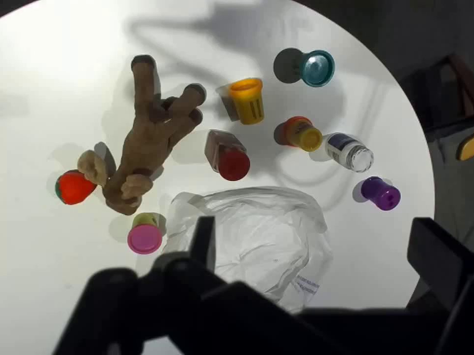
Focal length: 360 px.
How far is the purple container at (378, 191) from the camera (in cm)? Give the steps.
Physical size: about 7.2 cm
Opposite edges: (363, 181), (397, 204)
Size in the image = sqrt((397 - 363)^2 + (204 - 181)^2) = 41 px
Depth = focal length * physical size / size in the image = 360 * 7.2 / 41 = 63.2 cm
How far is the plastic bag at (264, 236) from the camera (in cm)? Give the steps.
Physical size: about 30.5 cm
Opposite edges: (177, 196), (328, 266)
Size in the image = sqrt((328 - 177)^2 + (266 - 196)^2) = 166 px
Depth = focal length * physical size / size in the image = 360 * 30.5 / 166 = 66.1 cm
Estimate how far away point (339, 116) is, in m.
0.605
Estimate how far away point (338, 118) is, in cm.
60.7
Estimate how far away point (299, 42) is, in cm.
54.2
